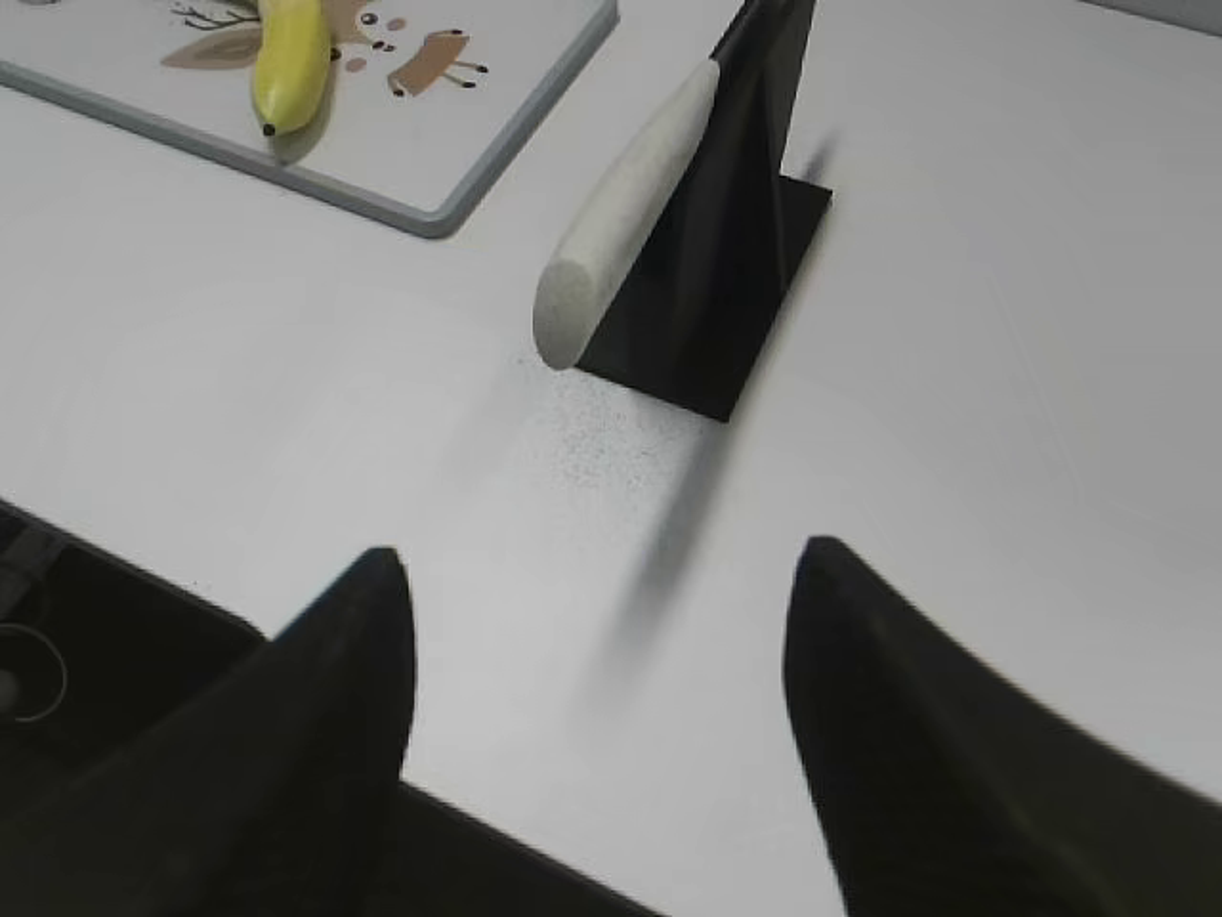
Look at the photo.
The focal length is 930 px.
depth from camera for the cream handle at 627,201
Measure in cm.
Roughly 27.6 cm.
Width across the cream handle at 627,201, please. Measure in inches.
roughly 0.9 in
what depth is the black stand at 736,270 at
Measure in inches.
16.9 in, roughly.
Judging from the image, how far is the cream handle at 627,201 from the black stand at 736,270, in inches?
Best guess: 6.3 in.
